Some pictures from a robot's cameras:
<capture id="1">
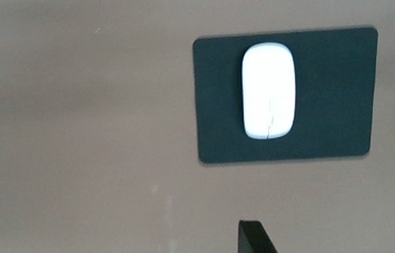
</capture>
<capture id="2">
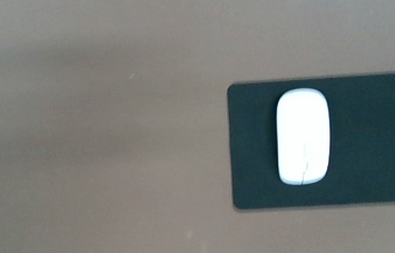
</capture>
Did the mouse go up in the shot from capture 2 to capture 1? yes
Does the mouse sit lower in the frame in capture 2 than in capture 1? yes
